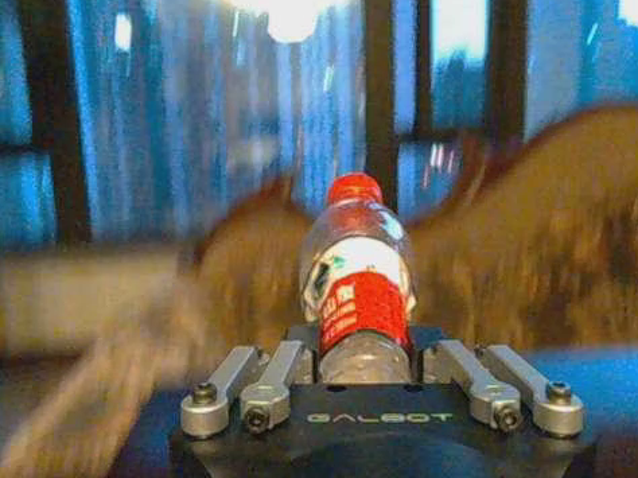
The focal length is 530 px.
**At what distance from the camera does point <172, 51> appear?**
Maybe 216.5 centimetres.

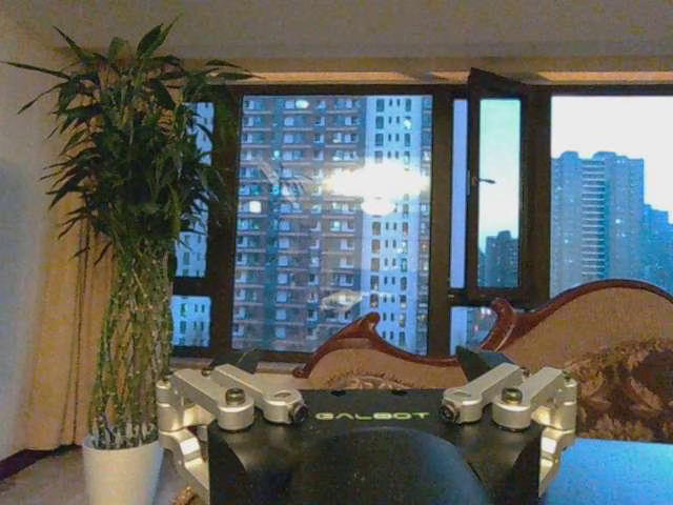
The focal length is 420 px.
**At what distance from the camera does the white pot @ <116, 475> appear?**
Maybe 158.4 centimetres.

